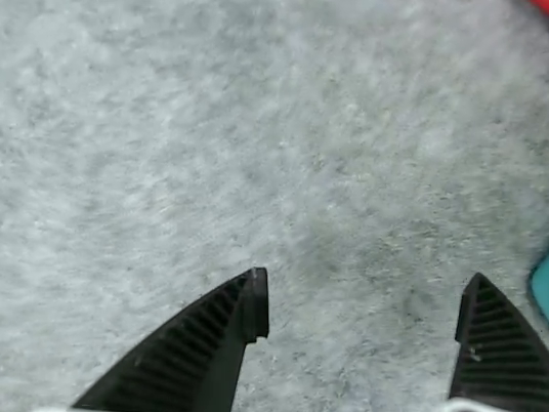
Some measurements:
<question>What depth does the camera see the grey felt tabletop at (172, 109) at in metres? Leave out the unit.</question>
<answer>0.135</answer>
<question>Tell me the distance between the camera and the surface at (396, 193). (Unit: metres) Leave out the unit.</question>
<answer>0.140</answer>
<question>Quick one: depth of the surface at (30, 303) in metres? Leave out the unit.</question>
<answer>0.161</answer>
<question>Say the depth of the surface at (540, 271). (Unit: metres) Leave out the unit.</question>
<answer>0.142</answer>
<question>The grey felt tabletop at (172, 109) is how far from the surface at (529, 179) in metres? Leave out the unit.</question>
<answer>0.107</answer>
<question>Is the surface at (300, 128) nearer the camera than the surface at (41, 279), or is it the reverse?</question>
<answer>surface at (300, 128)</answer>
